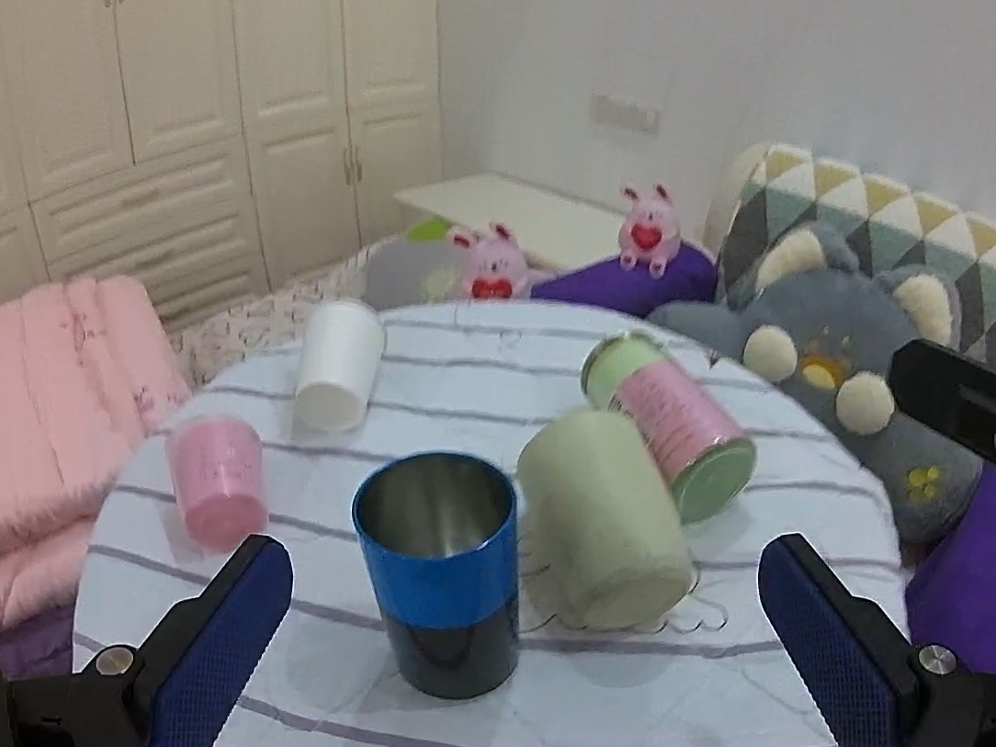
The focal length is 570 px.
With pixel x growing to the right, is the x of the white cup at <337, 363> minus the x of the grey plush toy positive or negative? Answer: Negative.
In a horizontally flipped copy of this photo, is the pink cup at <214, 454> to the left or right of the grey plush toy? Answer: Right.
